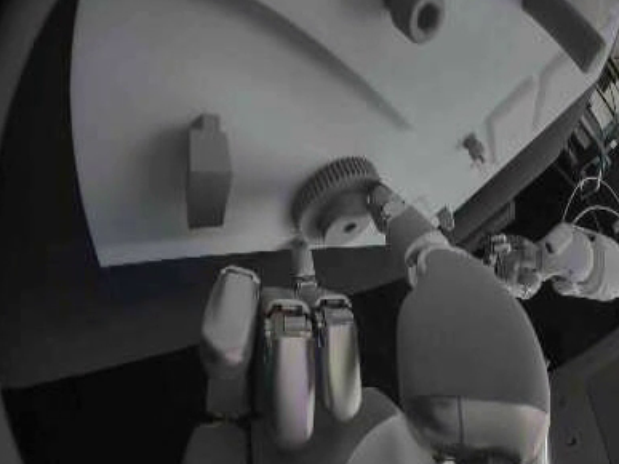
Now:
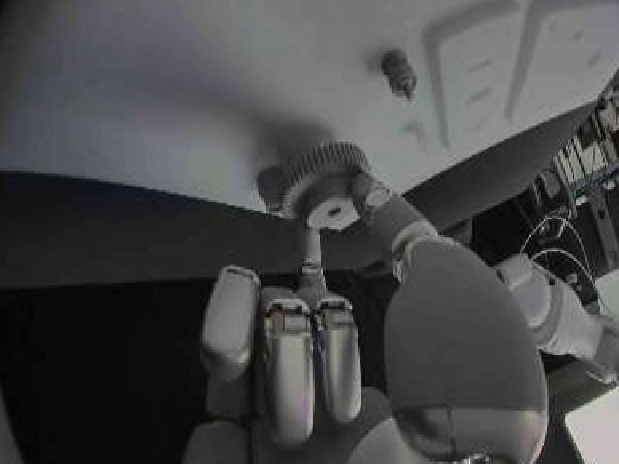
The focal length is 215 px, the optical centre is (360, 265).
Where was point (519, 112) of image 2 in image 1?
[541, 121]
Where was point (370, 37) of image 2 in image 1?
[458, 133]
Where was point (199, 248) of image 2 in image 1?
[323, 283]
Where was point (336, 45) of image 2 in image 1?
[443, 143]
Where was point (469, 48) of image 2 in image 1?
[508, 117]
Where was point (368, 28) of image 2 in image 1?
[458, 129]
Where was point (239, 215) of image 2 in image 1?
[362, 251]
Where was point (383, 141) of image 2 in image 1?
[457, 178]
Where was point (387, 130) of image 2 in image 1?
[460, 171]
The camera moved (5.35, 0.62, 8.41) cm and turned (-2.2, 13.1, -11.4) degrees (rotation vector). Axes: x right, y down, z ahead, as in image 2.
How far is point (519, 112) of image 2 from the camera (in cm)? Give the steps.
Match in image 1: (541, 121)
Lens distortion: too large to triangulate
Estimated depth ≈ 15.3 cm
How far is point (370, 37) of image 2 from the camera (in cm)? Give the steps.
Match in image 1: (458, 133)
Lens distortion: too large to triangulate
Estimated depth ≈ 7.6 cm
